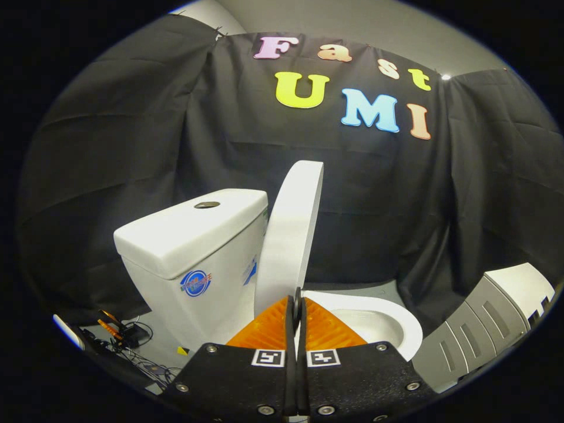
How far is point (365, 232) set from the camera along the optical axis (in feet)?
3.68

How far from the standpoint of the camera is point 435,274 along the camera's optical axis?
34.62 inches

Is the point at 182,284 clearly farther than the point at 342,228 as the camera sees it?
No

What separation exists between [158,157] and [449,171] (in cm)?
177.4

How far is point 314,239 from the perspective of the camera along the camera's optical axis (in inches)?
44.85

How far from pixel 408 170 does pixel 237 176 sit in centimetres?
108.7

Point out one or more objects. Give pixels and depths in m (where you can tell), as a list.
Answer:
- white tank (195, 235): 0.210 m
- white toilet lid (292, 235)

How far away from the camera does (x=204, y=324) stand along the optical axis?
8.51 inches

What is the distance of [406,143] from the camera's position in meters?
1.01

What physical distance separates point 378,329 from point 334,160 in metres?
0.99

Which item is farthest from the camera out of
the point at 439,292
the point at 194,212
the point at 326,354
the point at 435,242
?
the point at 435,242

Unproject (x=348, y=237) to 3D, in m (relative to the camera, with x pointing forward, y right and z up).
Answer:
(1.130, 0.407, -0.184)

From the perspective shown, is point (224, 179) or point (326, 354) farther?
point (224, 179)

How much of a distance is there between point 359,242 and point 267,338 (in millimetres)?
1171

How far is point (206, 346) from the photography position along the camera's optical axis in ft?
0.21

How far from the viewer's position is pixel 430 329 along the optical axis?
2.375 feet

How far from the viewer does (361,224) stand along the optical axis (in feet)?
3.65

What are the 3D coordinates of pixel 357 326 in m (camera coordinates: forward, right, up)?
(0.429, 0.210, -0.383)
